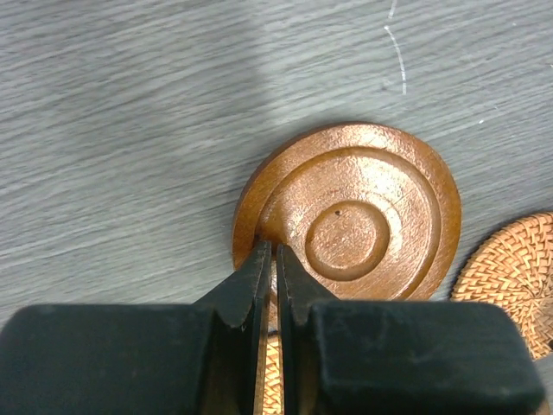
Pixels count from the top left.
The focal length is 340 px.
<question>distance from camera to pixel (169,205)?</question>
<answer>14.7 centimeters</answer>
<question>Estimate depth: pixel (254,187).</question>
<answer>13.7 centimeters</answer>
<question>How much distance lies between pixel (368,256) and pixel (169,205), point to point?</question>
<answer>9.2 centimeters</answer>
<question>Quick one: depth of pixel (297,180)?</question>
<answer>13.9 centimeters</answer>
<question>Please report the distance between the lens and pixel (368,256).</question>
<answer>15.6 centimeters</answer>
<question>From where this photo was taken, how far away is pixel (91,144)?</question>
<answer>13.4 centimeters</answer>
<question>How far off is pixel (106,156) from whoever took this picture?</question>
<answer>13.6 centimeters</answer>
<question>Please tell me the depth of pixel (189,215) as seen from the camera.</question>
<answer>15.0 centimeters</answer>
